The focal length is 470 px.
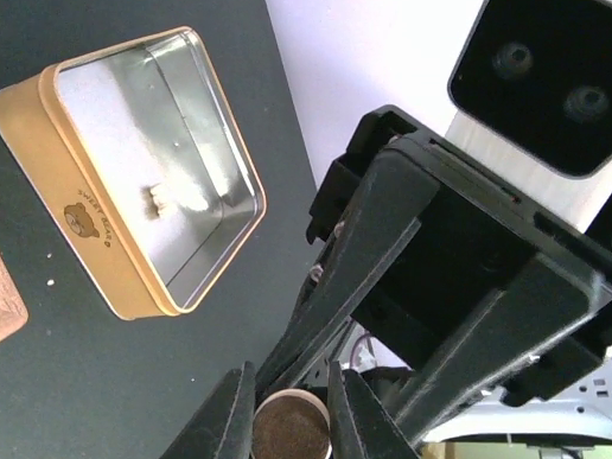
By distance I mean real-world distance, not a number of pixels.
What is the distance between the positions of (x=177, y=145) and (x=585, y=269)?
1.209 ft

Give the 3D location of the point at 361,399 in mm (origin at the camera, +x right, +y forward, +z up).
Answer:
(9, 73, -27)

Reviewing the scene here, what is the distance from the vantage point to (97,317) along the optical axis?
1.046 feet

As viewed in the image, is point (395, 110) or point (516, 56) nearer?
point (516, 56)

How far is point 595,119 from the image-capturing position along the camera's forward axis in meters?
0.104

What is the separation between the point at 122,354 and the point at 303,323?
10.79 inches

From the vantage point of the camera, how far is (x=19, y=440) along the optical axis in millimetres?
255

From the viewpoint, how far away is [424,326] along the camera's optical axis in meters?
0.156

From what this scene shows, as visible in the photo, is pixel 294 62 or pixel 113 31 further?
pixel 294 62

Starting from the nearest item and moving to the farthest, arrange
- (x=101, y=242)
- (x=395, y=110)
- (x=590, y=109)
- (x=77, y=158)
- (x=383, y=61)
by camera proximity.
(x=590, y=109) < (x=395, y=110) < (x=77, y=158) < (x=101, y=242) < (x=383, y=61)

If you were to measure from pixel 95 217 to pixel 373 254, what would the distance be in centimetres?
22.3

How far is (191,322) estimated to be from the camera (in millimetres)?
412

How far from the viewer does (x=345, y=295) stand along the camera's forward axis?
109 mm

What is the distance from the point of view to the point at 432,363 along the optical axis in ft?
0.356

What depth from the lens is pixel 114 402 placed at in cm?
32.0

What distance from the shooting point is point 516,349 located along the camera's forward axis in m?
0.108

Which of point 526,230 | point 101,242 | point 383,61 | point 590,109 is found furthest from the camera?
point 383,61

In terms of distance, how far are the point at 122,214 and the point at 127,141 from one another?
0.378 ft

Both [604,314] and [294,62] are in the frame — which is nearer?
[604,314]

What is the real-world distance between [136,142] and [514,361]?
13.73 inches

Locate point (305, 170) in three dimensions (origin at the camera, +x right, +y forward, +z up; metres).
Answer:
(-0.001, 0.718, 0.091)

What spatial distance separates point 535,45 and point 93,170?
0.237m

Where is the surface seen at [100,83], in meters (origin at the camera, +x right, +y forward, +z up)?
(-0.161, 0.355, 0.114)
